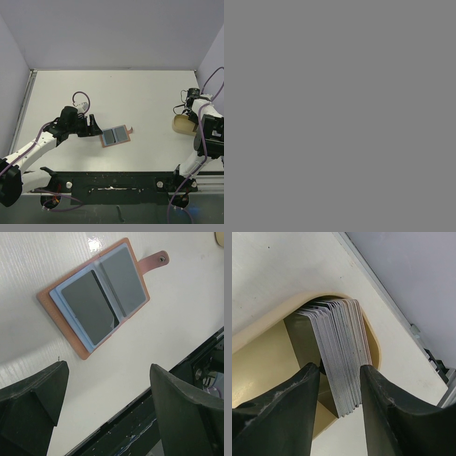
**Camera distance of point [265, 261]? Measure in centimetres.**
16.4 cm.

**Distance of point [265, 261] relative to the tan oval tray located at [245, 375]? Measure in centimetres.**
9.6 cm.

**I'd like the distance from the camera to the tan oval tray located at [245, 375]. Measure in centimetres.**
17.6 cm.

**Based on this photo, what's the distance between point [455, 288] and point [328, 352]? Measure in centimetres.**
16.8 cm.

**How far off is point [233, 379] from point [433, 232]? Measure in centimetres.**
21.9 cm.

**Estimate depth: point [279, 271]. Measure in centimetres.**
17.1 cm.

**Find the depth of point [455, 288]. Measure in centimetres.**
22.4 cm.

